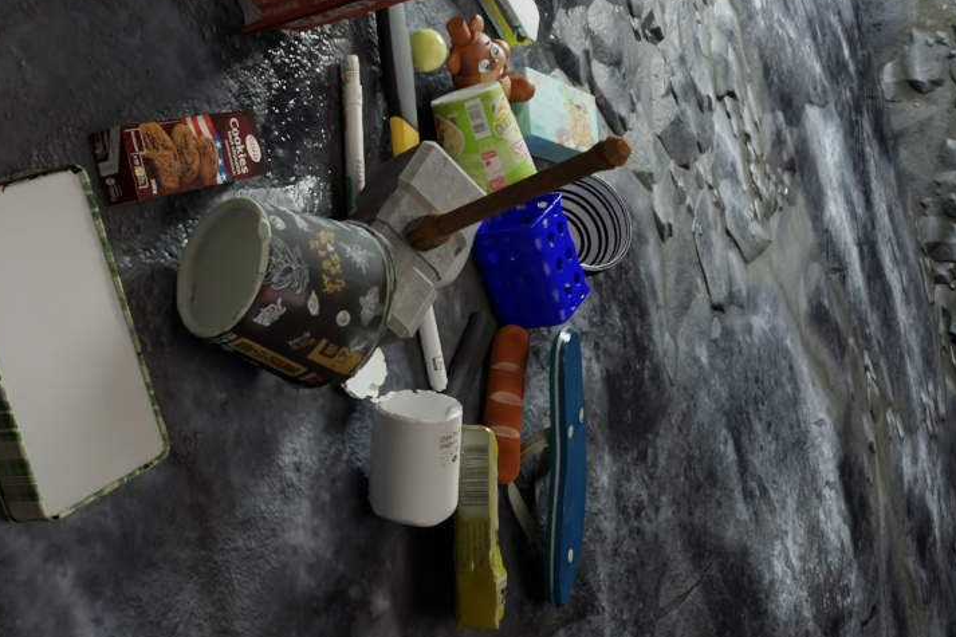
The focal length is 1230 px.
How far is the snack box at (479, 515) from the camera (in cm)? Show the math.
Edges: (474, 424), (483, 630)
Real size ≈ 18.8 cm
Apparent size = sqrt((483 - 474)^2 + (630 - 424)^2) = 206 px
Distance from the camera = focal length * real size / apparent size = 1230 * 18.8 / 206 = 112.3 cm
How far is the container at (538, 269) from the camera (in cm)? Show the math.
Edges: (516, 206), (554, 326)
Real size ≈ 13.0 cm
Apparent size = sqrt((554 - 516)^2 + (326 - 206)^2) = 126 px
Distance from the camera = focal length * real size / apparent size = 1230 * 13.0 / 126 = 126.9 cm
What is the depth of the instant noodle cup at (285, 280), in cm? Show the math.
Edges: (178, 270), (386, 318)
Real size ≈ 15.6 cm
Apparent size = sqrt((386 - 178)^2 + (318 - 270)^2) = 213 px
Distance from the camera = focal length * real size / apparent size = 1230 * 15.6 / 213 = 90.1 cm
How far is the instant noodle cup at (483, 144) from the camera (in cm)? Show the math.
Edges: (459, 89), (502, 188)
Real size ≈ 10.5 cm
Apparent size = sqrt((502 - 459)^2 + (188 - 89)^2) = 108 px
Distance from the camera = focal length * real size / apparent size = 1230 * 10.5 / 108 = 119.6 cm
